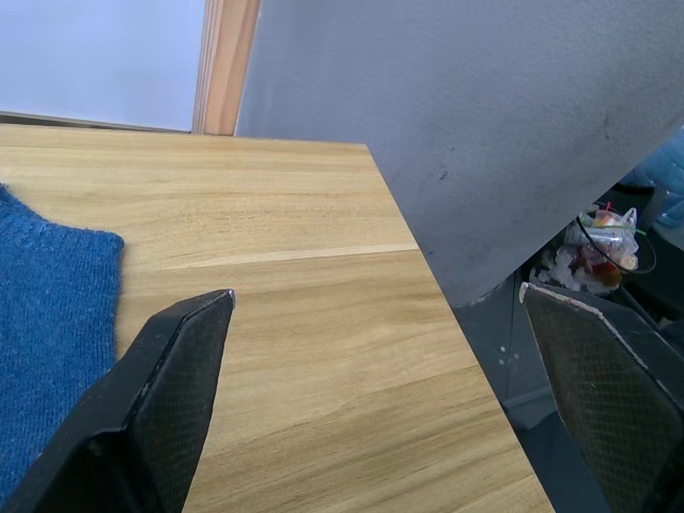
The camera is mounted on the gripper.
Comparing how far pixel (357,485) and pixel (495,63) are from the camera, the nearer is pixel (357,485).
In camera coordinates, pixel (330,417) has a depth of 161 millimetres.
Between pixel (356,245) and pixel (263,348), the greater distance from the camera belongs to pixel (356,245).
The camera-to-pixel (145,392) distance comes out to 62 millimetres.
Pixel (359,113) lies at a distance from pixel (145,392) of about 558 millimetres.
